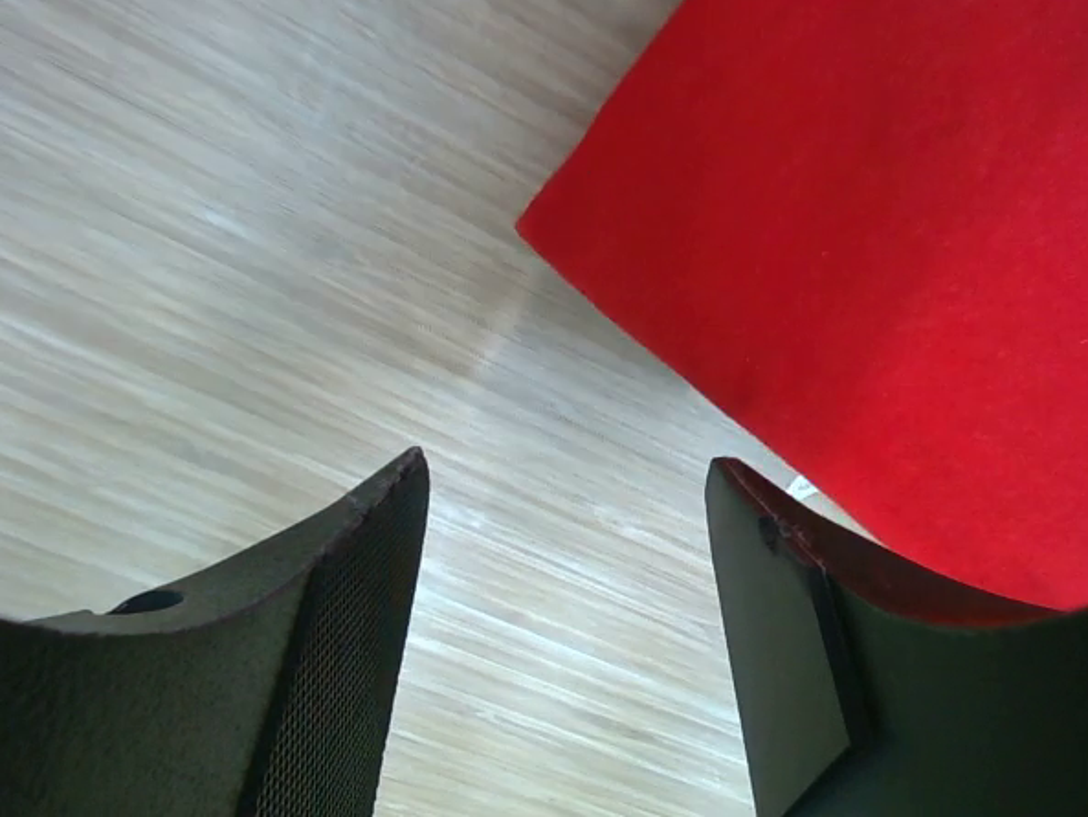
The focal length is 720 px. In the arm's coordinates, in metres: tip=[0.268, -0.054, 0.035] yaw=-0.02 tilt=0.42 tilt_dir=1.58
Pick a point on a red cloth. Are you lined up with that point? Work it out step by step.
Red cloth: at (870, 193)
Going straight down, the gripper lands at: (574, 409)
Gap right in the picture ~ 0.060 m
Gap up in the picture ~ 0.053 m
Picture right, in the arm's axes = (cos(yaw), sin(yaw)) = (cos(-0.02), sin(-0.02)) = (1.000, -0.020)
Picture up, in the arm's axes = (-sin(yaw), cos(yaw)) = (0.020, 1.000)
Move = gap right * picture right + gap up * picture up = 0.060 * (1.000, -0.020) + 0.053 * (0.020, 1.000) = (0.061, 0.052) m
Goal = tip + move = (0.268, -0.054) + (0.061, 0.052) = (0.329, -0.002) m
Length of the move = sqrt(0.061**2 + 0.052**2) = 0.080 m
Lined up (within 0.02 m)? 0.080 >= 0.02, so no
